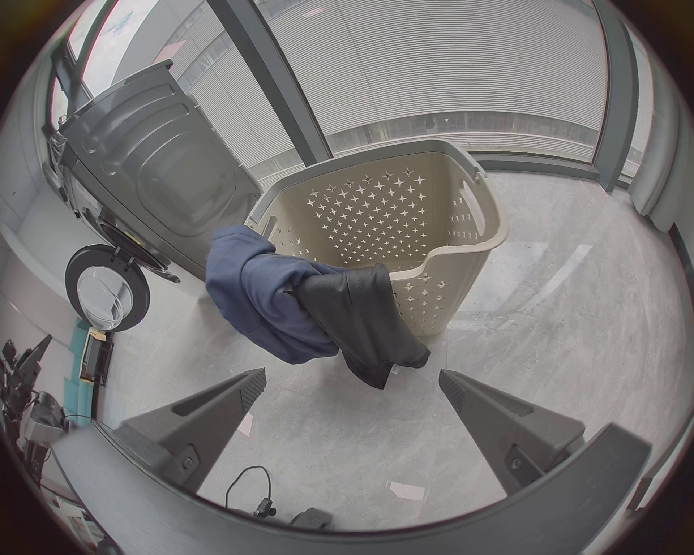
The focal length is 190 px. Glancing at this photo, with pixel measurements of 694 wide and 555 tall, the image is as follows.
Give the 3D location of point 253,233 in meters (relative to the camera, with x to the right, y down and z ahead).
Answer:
(-0.155, -0.071, 0.286)

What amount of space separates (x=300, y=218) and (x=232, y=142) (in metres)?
0.908

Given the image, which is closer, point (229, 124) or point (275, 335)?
point (275, 335)

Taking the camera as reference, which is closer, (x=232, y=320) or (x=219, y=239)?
(x=232, y=320)

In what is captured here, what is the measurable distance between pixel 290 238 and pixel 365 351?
292 millimetres

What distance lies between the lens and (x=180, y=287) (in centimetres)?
67.8

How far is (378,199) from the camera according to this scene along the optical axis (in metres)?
0.385

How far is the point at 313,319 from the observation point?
25.8 centimetres

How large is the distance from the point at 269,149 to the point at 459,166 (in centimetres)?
99.9

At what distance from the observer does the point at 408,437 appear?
329 mm

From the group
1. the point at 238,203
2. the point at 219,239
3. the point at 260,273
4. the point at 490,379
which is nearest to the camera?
the point at 260,273

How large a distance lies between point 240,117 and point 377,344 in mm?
1152

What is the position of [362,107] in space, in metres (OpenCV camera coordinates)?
(0.065, -0.722, 0.631)

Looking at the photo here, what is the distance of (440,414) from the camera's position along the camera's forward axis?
33.3 centimetres

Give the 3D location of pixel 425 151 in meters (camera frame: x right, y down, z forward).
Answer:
(0.136, -0.218, 0.278)

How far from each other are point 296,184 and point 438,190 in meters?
0.290

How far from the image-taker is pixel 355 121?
2.280 ft

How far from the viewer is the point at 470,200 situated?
231 millimetres

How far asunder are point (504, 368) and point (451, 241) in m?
0.324

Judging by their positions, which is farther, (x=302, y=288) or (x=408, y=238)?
(x=408, y=238)

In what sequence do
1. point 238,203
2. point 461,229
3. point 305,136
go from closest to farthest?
point 461,229, point 238,203, point 305,136

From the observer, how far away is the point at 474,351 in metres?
0.377

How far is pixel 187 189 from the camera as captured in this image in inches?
15.00
